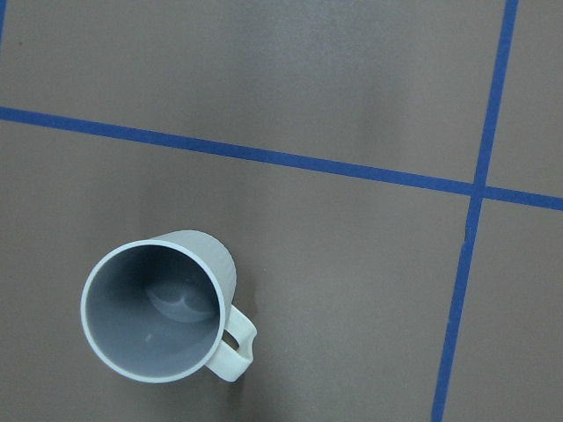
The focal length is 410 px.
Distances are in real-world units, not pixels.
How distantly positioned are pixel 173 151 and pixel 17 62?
143 millimetres

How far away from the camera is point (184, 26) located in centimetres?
32.5

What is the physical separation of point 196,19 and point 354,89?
0.452ft

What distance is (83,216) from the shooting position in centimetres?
33.2

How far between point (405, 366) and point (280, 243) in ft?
0.486

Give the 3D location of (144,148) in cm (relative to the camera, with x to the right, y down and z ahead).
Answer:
(-11.2, -5.0, 33.0)

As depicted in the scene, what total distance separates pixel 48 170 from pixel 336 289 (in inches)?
10.01

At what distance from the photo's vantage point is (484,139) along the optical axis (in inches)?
13.08

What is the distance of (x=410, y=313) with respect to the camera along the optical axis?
339 millimetres

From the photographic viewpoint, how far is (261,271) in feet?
1.103

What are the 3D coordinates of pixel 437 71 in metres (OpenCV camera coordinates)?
(0.125, -0.112, 0.329)

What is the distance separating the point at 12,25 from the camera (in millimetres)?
323

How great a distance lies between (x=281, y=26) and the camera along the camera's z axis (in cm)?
32.6

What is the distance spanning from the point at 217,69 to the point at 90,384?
282 mm

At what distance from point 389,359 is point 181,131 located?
25.5cm

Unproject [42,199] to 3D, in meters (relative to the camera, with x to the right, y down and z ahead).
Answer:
(-0.195, -0.009, 0.331)

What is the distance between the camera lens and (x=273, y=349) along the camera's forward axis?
0.340m

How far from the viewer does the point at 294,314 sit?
338 mm
